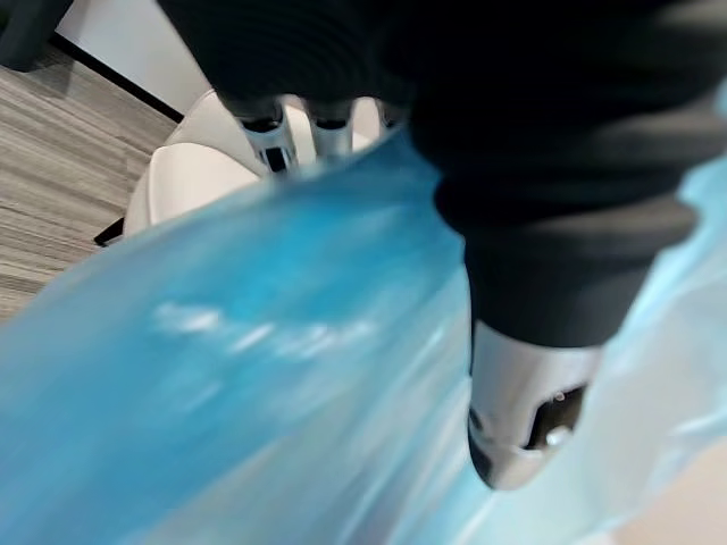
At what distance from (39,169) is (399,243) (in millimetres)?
1142

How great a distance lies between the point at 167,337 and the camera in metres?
0.171

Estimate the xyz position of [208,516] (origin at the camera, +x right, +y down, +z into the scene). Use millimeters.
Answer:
(-98, 139, 202)

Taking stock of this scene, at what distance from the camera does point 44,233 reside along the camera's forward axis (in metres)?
0.779

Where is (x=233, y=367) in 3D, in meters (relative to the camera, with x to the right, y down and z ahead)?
(-0.058, 0.036, 0.142)

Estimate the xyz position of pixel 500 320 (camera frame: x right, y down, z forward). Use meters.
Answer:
(0.023, 0.007, 0.062)

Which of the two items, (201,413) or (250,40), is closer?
(250,40)

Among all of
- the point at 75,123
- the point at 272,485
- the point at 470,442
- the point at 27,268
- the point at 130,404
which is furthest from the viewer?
the point at 75,123

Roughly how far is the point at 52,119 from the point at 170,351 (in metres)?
1.306

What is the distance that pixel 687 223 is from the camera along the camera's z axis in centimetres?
5.0

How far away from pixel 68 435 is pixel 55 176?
3.634 feet

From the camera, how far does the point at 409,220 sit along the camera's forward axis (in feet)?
0.490

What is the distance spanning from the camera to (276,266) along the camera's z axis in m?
0.156

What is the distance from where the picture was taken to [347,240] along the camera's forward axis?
0.498 ft

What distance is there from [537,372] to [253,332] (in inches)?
5.72

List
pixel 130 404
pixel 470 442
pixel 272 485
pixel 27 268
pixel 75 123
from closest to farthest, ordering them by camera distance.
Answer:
1. pixel 470 442
2. pixel 130 404
3. pixel 272 485
4. pixel 27 268
5. pixel 75 123

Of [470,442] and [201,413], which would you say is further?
[201,413]

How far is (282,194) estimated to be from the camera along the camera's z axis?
0.481 ft

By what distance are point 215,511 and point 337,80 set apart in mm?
236

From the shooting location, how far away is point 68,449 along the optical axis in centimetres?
11.5

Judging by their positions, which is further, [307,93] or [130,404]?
[130,404]

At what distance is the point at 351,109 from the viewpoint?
11.4 cm

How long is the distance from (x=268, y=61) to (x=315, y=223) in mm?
85
